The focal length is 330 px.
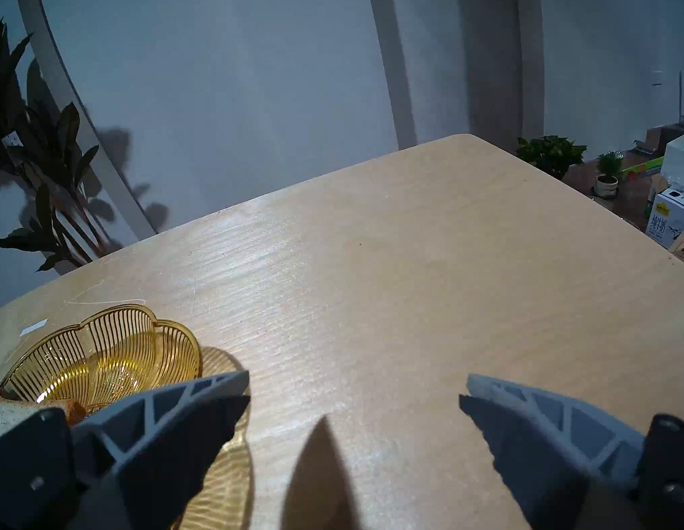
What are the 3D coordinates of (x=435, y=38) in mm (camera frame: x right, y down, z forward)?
(430, -1071, 1448)

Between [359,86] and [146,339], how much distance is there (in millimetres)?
1408

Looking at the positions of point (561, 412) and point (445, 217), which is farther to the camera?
point (445, 217)

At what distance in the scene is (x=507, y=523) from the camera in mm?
95

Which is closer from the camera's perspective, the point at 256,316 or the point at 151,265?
the point at 256,316

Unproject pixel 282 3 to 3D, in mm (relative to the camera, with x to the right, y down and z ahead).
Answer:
(-224, -971, 1127)

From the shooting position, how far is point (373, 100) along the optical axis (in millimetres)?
1387

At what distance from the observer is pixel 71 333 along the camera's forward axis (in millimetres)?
209

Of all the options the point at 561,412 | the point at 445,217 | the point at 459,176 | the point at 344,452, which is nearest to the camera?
the point at 561,412

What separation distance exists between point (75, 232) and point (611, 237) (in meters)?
1.794

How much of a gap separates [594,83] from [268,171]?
5.807ft

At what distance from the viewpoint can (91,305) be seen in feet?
0.974

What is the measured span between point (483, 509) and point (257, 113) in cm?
165.7

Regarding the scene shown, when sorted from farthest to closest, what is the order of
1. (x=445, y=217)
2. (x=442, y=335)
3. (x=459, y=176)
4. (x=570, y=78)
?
(x=570, y=78) > (x=459, y=176) > (x=445, y=217) > (x=442, y=335)

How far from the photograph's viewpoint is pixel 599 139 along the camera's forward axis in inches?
65.29

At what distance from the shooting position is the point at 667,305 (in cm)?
13.9

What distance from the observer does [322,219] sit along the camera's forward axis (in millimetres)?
299

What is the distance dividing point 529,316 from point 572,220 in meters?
0.098

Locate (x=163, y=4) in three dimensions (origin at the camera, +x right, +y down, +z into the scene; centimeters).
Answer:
(-73.3, -107.5, 117.1)

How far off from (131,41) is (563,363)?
1.771 metres

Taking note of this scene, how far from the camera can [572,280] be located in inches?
6.73

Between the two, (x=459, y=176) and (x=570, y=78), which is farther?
(x=570, y=78)

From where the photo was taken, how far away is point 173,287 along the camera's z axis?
27.7cm
